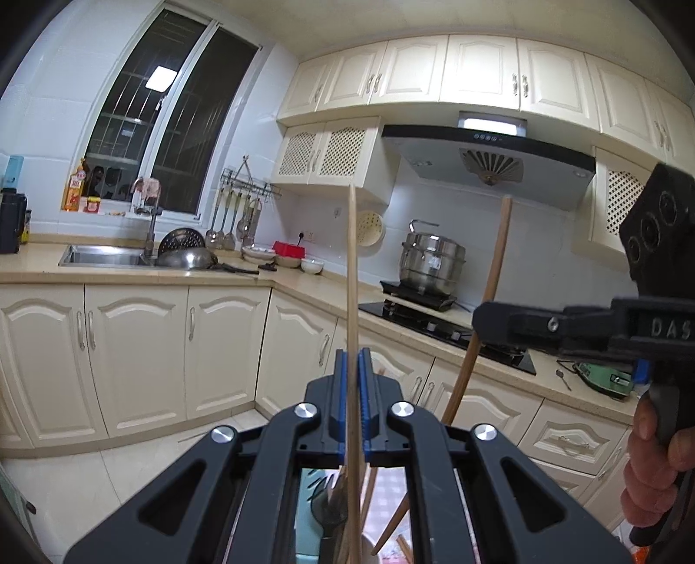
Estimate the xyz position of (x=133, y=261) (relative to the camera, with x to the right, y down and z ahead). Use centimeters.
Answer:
(-99.4, -13.1, 92.4)

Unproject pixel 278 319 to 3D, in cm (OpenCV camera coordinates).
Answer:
(-33.6, 13.5, 122.0)

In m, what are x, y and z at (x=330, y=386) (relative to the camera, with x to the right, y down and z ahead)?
(-0.007, 0.036, 0.094)

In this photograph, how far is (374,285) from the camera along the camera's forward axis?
1598 millimetres

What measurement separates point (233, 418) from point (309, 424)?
148.0 centimetres

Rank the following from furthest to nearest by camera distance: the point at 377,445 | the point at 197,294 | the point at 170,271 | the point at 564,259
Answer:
the point at 564,259 > the point at 197,294 > the point at 170,271 > the point at 377,445

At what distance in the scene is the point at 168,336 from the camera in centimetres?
85.1

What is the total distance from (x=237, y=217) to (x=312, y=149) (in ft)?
2.088

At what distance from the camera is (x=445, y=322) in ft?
3.095

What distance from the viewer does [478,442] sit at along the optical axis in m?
0.061

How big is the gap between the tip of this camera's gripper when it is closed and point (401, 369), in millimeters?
820

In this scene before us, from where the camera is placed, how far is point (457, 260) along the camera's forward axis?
1063 millimetres

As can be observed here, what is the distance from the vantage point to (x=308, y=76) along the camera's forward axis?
53.60 inches

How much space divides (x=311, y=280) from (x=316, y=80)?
51.08 inches

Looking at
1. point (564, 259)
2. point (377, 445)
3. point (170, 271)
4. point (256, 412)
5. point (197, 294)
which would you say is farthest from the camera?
point (256, 412)

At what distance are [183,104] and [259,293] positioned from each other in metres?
1.244

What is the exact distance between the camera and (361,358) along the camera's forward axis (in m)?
0.116

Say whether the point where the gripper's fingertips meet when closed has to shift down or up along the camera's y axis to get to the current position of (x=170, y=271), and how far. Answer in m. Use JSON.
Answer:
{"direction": "up", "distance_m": 0.104}

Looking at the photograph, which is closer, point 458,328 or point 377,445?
point 377,445

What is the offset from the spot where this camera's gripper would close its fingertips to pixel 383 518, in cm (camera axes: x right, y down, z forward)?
(4.4, 26.6, 12.4)

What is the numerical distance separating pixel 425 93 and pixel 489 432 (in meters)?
1.336

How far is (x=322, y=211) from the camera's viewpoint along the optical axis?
1.807 metres

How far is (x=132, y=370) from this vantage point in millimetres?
730

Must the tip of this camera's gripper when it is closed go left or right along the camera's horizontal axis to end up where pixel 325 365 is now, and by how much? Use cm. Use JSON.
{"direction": "left", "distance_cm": 10.4}

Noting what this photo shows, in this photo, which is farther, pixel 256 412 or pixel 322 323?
pixel 256 412

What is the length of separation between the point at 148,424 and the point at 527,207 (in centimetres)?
210.1
